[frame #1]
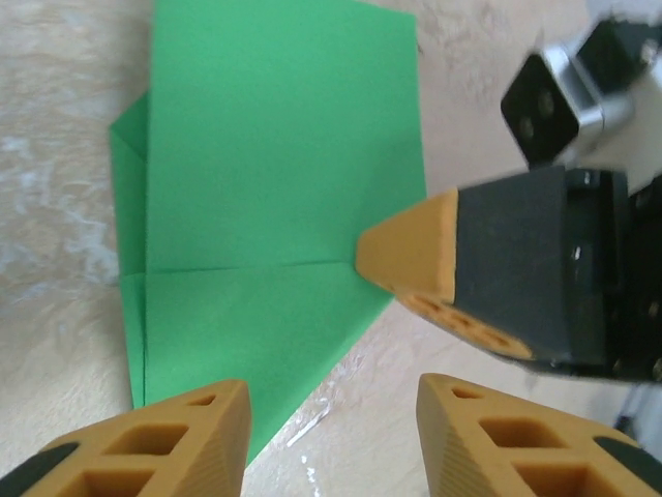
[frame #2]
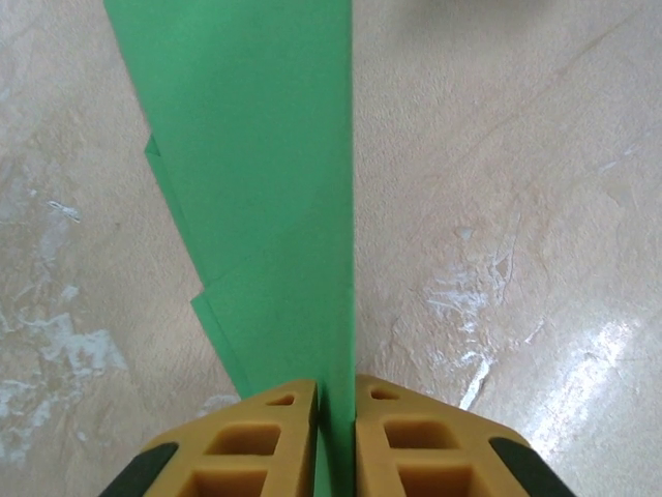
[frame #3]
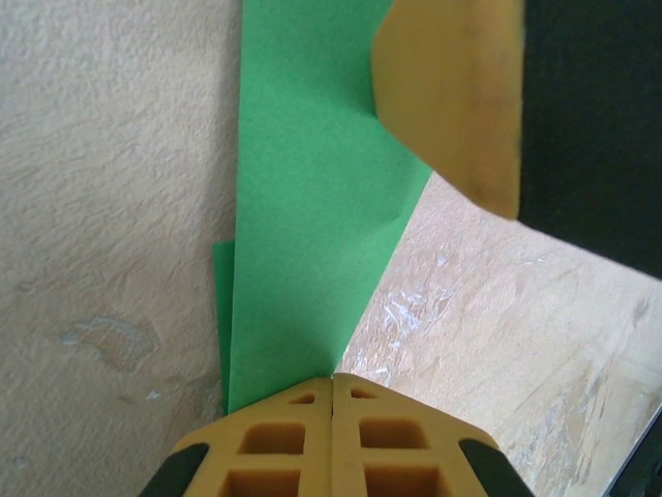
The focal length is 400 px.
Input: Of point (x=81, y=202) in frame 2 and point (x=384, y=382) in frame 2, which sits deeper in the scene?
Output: Point (x=81, y=202) in frame 2
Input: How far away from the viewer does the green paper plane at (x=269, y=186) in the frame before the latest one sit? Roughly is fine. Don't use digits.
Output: Five inches
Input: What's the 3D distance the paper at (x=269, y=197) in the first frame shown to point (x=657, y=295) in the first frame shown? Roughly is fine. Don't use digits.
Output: Five inches
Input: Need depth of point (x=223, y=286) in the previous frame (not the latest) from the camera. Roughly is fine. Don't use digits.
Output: Five inches
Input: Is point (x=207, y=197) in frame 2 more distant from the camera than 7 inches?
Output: Nope
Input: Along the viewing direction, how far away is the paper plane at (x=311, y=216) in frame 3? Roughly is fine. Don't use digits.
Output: Three inches
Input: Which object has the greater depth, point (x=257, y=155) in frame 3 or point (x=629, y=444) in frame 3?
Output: Point (x=629, y=444) in frame 3
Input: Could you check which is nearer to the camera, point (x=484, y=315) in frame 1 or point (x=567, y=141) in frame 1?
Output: Point (x=484, y=315) in frame 1
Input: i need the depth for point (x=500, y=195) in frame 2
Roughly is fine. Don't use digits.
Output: Five inches
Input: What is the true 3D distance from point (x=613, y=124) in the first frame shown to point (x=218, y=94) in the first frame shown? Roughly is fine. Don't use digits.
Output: Six inches
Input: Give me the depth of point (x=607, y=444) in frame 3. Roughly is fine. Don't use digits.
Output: Ten inches
